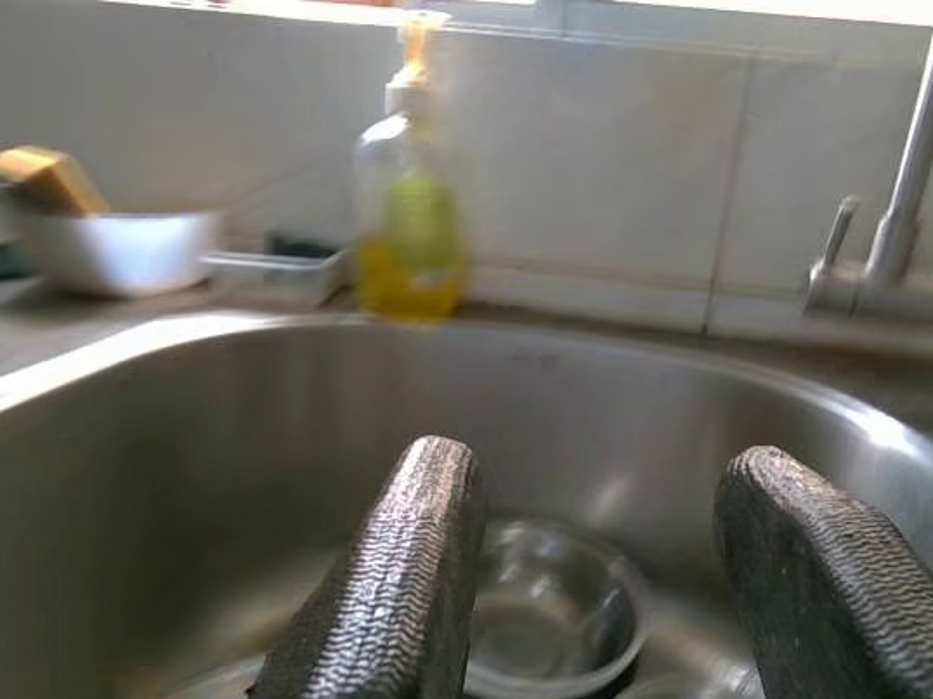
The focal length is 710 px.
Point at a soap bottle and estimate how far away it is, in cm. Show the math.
Location: (408, 261)
Opposite edges: (356, 165), (448, 165)
Span in pixels = 448 - 356 = 92 px
Actual span ~ 6.4 cm
Depth = focal length * actual span / span in pixels = 710 * 6.4 / 92 = 49.4 cm
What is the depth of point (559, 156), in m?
0.505
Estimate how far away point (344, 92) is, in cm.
50.8
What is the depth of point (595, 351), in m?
0.491
